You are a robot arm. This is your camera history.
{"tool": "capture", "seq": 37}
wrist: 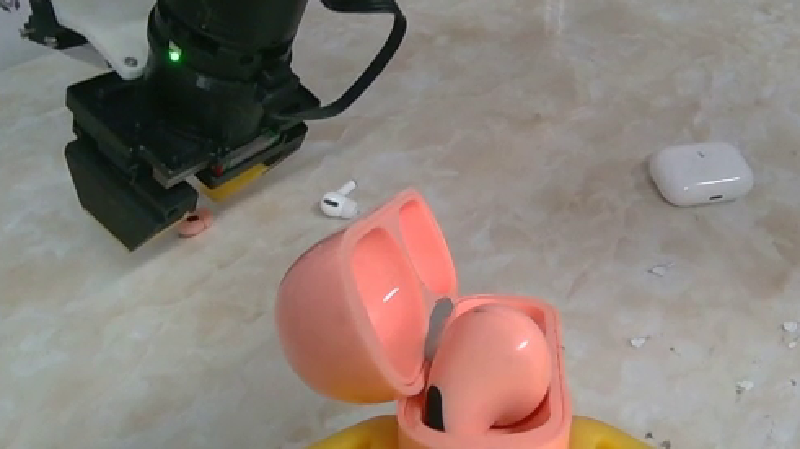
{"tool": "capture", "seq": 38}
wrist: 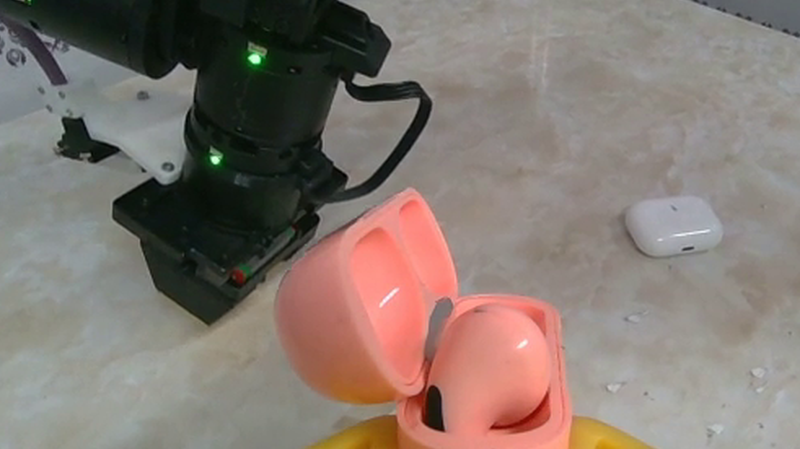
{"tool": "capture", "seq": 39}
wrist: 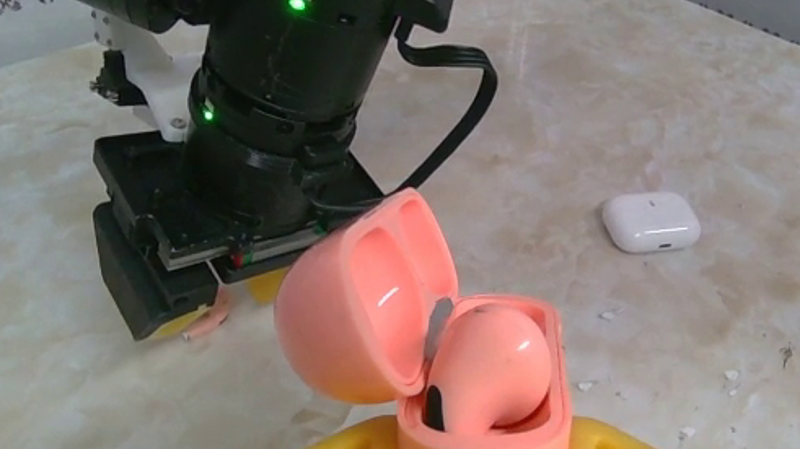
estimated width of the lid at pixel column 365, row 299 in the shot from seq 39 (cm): 3
